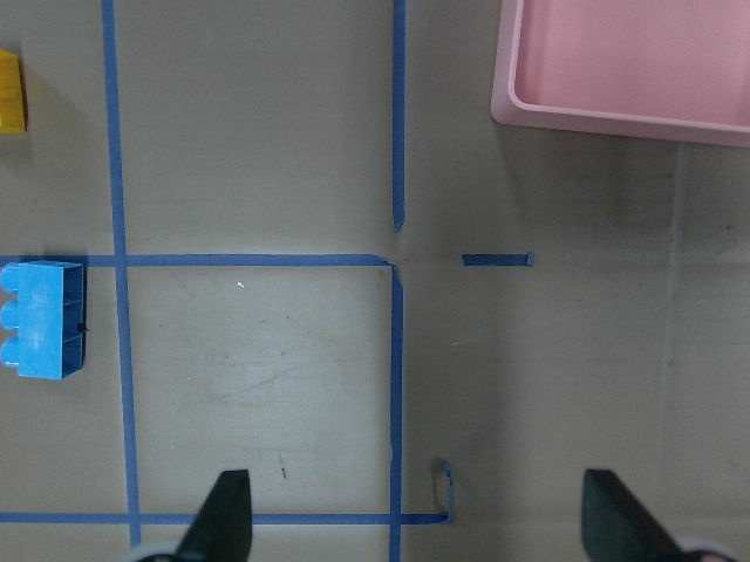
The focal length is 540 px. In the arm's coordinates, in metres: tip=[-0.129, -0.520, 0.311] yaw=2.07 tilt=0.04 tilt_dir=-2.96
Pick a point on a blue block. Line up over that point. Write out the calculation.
Blue block: at (43, 320)
Where the gripper would land: (390, 321)
Error right in the picture: about -0.286 m
Error up in the picture: about 0.010 m
Picture right, in the arm's axes = (cos(yaw), sin(yaw)) = (cos(2.07), sin(2.07)) = (-0.479, 0.878)
Picture up, in the arm's axes = (-sin(yaw), cos(yaw)) = (-0.878, -0.479)
Move = error right * picture right + error up * picture up = -0.286 * (-0.479, 0.878) + 0.010 * (-0.878, -0.479) = (0.128, -0.256) m
Goal = tip + move = (-0.129, -0.520) + (0.128, -0.256) = (-0.001, -0.776) m
Distance to move = sqrt(0.128^2 + (-0.256)^2) = 0.286 m
Lined up already (within 0.02 m)? 0.286 >= 0.02, so no
